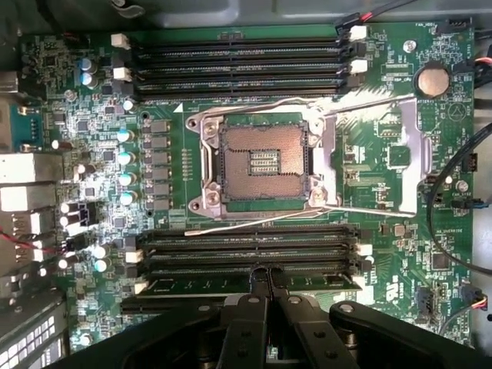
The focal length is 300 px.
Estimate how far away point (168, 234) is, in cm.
20.4
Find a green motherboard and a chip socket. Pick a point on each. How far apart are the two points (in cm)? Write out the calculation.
Green motherboard: pixel (409, 272), depth ≈ 21.0 cm
Chip socket: pixel (264, 157), depth ≈ 20.4 cm
Offset in the image plane ≈ 12.9 cm
Depth offset = 21.0 − 20.4 = 0.6 cm
Total distance = √(offset in the image plane² + depth offset²) = √(12.9² + 0.6²) = 12.9 cm
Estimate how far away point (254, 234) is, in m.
0.204
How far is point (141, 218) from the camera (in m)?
0.209
